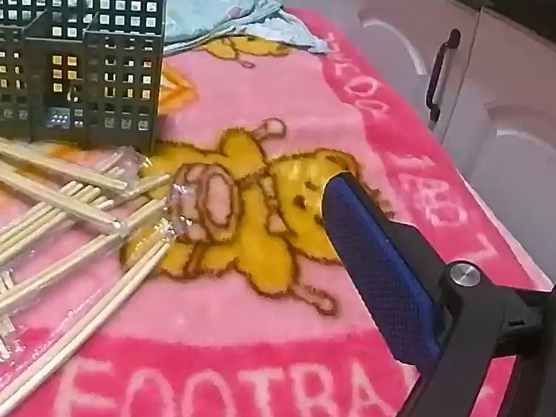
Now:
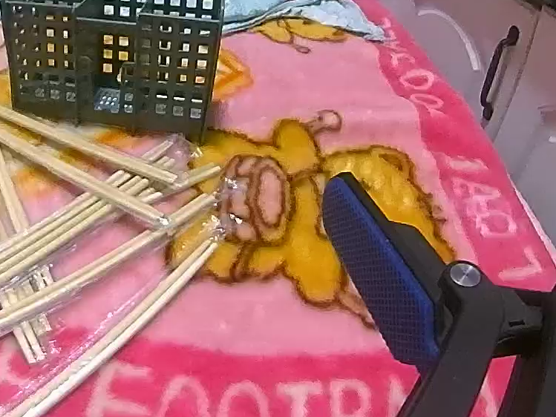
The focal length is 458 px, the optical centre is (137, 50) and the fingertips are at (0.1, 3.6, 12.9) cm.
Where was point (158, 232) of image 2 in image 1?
[112, 235]
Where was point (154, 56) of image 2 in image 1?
[101, 73]
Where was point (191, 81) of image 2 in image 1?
[137, 96]
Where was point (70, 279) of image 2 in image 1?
[30, 282]
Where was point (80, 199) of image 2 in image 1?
[36, 208]
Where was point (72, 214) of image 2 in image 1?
[28, 222]
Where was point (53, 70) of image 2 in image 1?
[6, 90]
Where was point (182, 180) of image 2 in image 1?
[133, 188]
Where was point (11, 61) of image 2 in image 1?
out of view
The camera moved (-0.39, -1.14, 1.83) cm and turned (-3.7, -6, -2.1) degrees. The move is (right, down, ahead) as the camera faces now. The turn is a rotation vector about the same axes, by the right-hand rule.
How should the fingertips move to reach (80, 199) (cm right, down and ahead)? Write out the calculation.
In image 1: (36, 208)
Lens distortion: too large to triangulate
Depth: about 29.1 cm
Right of the camera: about -3.8 cm
Down from the camera: about 9.9 cm
Offset = (right, down, depth) - fingertips = (-3.8, 9.9, 29.1) - (0.1, 3.6, 12.9) = (-3.9, 6.3, 16.2) cm
Is that point where the fingertips would close? no
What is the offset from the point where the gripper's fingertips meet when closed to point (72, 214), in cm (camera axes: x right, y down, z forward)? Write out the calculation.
In image 1: (28, 222)
Lens distortion: too large to triangulate
Depth: about 27.8 cm
Right of the camera: about -4.2 cm
Down from the camera: about 10.5 cm
Offset = (right, down, depth) - fingertips = (-4.2, 10.5, 27.8) - (0.1, 3.6, 12.9) = (-4.3, 6.9, 14.9) cm
Is that point where the fingertips would close? no
